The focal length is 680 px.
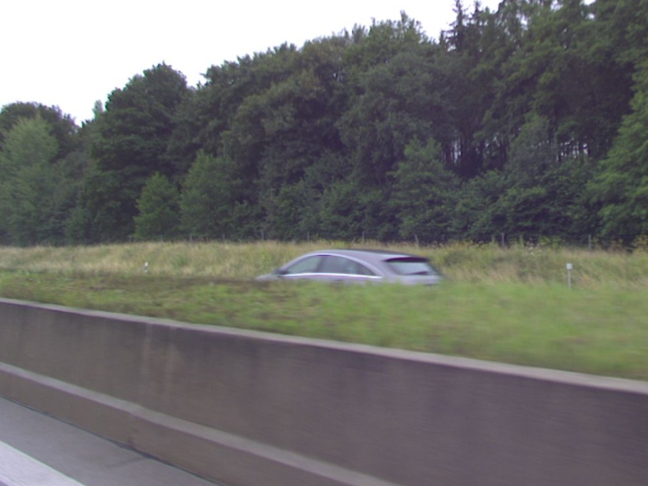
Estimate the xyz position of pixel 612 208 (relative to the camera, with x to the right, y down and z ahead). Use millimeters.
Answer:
(16139, -1909, 36267)

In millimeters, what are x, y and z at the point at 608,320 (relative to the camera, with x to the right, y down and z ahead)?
(1701, 451, 3880)

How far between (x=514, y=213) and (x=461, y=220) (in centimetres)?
538

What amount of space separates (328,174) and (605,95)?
25.5m

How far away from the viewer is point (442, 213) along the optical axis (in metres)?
46.8

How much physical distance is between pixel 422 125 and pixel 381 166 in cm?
625

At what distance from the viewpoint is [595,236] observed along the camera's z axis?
36.9 metres

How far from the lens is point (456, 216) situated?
148ft

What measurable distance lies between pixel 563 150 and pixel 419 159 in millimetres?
10398

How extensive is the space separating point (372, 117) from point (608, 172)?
2199cm

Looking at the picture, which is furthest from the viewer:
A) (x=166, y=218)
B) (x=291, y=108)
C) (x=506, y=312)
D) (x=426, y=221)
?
(x=166, y=218)

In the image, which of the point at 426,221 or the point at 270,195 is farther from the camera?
the point at 270,195

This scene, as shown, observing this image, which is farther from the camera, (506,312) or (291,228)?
(291,228)

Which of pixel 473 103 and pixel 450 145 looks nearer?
pixel 473 103

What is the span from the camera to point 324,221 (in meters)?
56.4

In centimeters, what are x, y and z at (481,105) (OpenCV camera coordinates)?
(1310, -1110, 5508)

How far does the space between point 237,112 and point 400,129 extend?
2905cm

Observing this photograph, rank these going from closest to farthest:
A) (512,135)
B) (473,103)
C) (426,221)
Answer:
(426,221), (512,135), (473,103)

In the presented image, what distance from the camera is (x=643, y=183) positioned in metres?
33.1

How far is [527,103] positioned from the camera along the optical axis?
49218mm

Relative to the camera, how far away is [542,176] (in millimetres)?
43151

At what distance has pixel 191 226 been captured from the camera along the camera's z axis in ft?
248

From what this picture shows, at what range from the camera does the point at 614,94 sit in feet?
147
